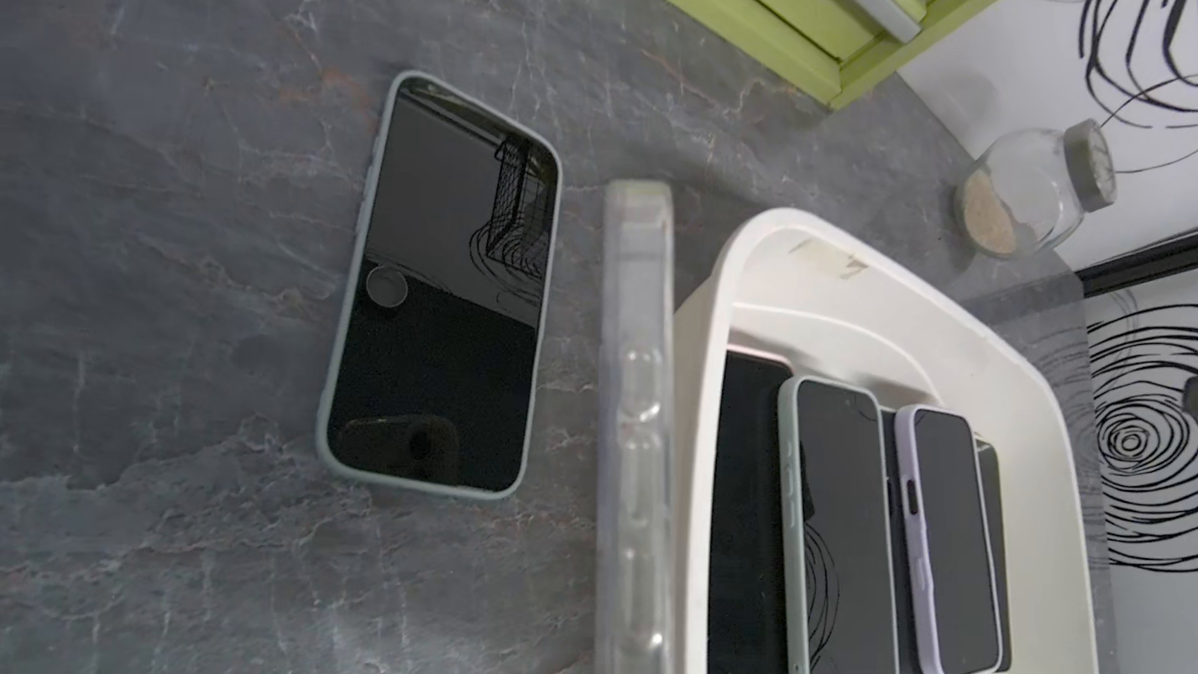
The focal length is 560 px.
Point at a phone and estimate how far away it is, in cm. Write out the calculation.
Pixel: (426, 413)
Edges: (413, 487), (477, 102)
Size in pixels = √((477 - 413)² + (487 - 102)²) = 390 px
True size ≈ 15.1 cm
Depth = focal length × true size / size in pixels = 560 × 15.1 / 390 = 21.7 cm
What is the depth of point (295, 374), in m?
0.189
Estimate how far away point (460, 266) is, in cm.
22.2
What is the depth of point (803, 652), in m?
0.247
